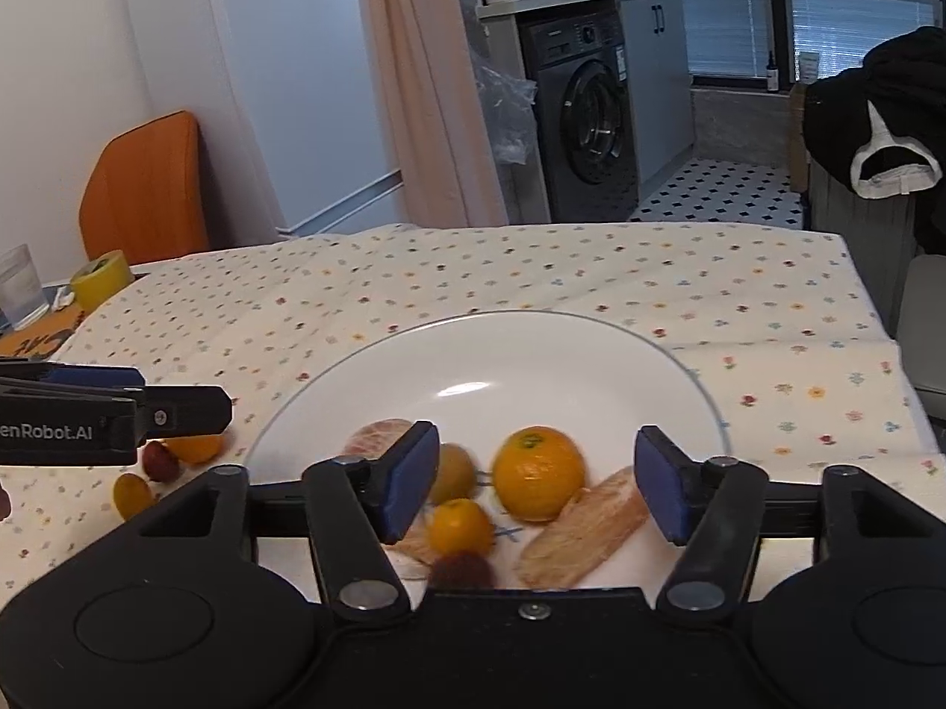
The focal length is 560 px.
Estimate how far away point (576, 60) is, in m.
1.68
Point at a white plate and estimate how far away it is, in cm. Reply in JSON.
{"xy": [668, 377], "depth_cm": 23.9}
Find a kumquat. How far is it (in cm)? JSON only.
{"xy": [461, 528], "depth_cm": 19.8}
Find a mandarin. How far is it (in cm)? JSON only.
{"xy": [537, 474], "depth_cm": 20.5}
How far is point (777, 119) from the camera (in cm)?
229.7
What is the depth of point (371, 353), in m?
0.29
